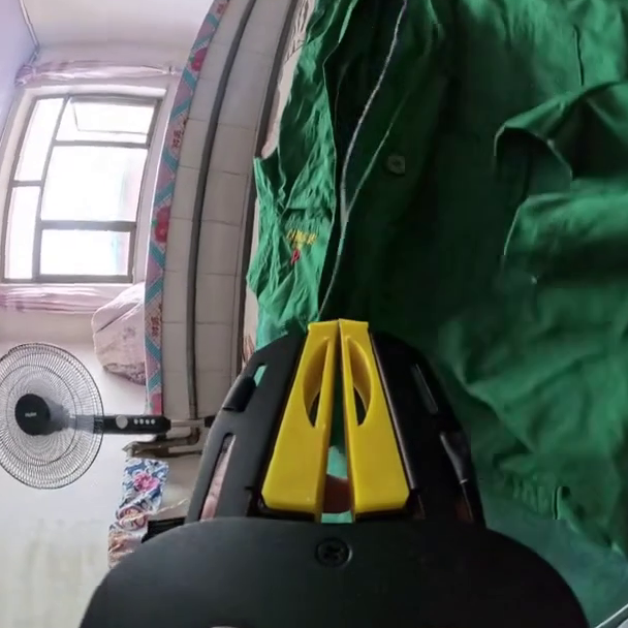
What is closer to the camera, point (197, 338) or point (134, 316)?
point (197, 338)

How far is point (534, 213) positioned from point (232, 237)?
1568 mm

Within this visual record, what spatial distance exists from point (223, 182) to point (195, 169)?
0.170 meters

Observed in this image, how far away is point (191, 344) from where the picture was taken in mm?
1573

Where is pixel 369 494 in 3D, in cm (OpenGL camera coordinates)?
(1.2, -4.3, -6.0)

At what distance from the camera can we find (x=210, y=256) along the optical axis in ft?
5.025

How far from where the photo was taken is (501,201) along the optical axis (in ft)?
0.696

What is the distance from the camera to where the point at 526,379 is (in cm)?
17.6

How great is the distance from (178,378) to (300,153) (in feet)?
4.714

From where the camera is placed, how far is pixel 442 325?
0.852ft

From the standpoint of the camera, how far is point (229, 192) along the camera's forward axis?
1.511 metres

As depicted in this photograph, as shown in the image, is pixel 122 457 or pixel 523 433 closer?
pixel 523 433

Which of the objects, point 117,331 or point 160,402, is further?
point 117,331

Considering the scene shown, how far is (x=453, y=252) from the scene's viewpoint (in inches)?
9.93

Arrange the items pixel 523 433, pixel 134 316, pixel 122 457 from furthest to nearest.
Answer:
pixel 134 316 → pixel 122 457 → pixel 523 433

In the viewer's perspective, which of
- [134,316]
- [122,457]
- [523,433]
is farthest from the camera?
[134,316]

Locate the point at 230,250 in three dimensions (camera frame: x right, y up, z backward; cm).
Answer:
(-46.5, 35.4, -157.3)

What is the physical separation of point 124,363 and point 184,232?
6.023 feet

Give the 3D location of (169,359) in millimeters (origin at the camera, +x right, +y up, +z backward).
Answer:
(-823, -249, -1535)

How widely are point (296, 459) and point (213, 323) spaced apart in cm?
163.4

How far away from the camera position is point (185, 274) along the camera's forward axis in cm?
149.4

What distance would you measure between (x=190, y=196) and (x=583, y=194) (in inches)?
64.59

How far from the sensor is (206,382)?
1.646 meters
